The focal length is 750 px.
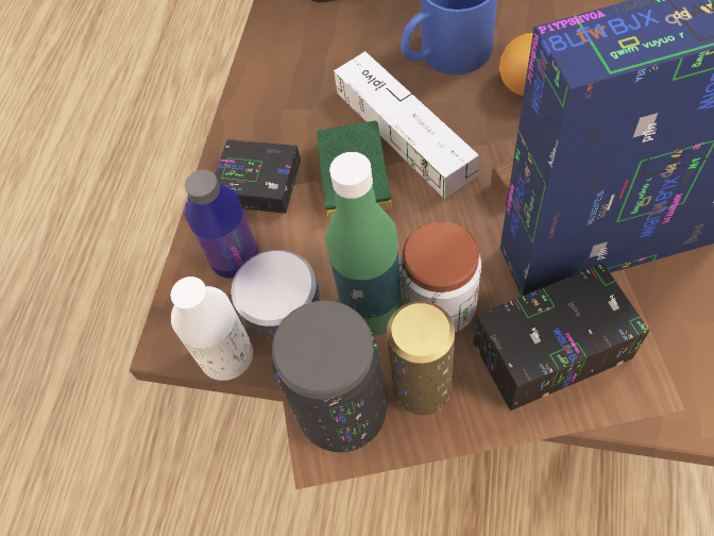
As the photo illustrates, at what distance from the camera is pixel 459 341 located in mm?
720

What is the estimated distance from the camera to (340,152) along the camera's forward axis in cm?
81.3

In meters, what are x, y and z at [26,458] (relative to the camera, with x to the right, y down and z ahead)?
(-0.758, 0.437, 1.677)

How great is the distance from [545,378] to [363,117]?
378mm

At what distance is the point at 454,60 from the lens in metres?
0.866

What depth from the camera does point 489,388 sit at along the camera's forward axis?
27.34 inches

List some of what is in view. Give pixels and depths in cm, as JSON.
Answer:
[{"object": "can", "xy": [272, 289], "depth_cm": 72.5}, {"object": "bottle", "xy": [362, 245], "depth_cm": 59.6}, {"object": "jar", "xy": [442, 269], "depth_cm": 64.3}]

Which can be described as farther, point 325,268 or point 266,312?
point 325,268

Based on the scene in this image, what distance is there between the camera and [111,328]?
182.5 cm

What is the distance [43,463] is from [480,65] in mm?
1349

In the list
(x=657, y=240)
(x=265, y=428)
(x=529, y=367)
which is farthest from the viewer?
(x=265, y=428)

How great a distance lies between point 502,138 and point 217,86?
152.5cm

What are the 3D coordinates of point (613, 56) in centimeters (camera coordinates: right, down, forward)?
(16.6, -13.7, 49.0)

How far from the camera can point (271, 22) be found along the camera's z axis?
3.145 ft

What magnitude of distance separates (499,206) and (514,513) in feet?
3.114

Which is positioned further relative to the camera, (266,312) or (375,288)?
(266,312)

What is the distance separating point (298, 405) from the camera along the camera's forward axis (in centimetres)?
57.9

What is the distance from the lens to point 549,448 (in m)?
1.593
